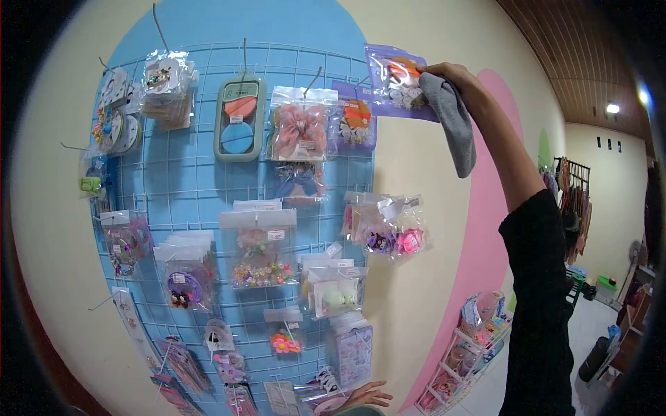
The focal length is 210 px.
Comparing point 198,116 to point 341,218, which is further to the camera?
point 341,218

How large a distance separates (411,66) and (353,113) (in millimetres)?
162

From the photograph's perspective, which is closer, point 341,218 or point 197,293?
point 197,293

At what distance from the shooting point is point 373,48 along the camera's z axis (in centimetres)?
24.7

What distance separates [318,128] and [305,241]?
0.732ft

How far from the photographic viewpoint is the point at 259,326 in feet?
1.349

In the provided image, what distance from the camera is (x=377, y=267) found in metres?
0.522

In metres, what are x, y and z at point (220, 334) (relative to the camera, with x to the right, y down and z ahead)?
(-0.225, 0.235, 0.329)

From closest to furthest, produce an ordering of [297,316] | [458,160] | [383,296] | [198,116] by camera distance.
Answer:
[458,160], [198,116], [297,316], [383,296]

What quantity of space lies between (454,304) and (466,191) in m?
0.495

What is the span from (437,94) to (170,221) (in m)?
0.462

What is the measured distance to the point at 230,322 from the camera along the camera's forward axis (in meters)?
0.391

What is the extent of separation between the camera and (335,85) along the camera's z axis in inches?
14.69

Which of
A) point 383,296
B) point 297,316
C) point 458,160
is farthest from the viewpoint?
point 383,296

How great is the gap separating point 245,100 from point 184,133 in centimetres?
13.5

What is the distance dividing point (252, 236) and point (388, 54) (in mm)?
361

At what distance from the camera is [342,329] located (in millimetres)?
428

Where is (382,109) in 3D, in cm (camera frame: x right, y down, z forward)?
(6.2, -13.7, 24.8)

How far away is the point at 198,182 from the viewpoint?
12.68 inches

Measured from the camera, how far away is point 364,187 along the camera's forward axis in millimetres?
456

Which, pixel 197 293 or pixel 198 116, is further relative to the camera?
pixel 198 116

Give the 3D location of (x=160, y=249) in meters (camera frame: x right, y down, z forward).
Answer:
(-0.246, 0.049, 0.223)

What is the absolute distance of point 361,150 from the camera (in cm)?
42.5
